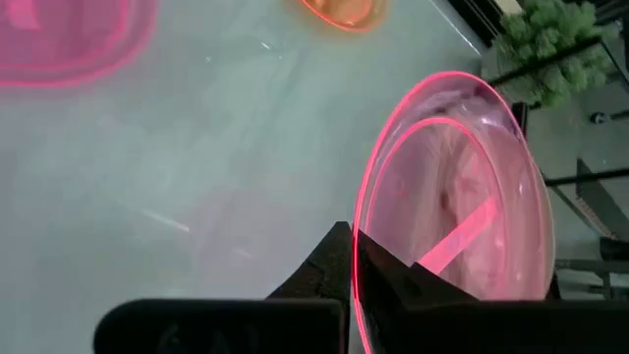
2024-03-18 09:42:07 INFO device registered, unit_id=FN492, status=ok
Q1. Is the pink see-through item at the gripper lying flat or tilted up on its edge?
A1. tilted up on its edge

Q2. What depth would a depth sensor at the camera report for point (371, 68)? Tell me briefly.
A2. Approximately 35.3 cm.

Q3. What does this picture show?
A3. A black gripper is at the rim of a clear pink dish above a pale, shiny surface, with another pink item and an orange one near the top and a green plant in the upper right corner.

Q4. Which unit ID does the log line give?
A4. The unit ID in the log line is FN492.

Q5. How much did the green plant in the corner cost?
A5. The photo can't tell us what the plant cost.

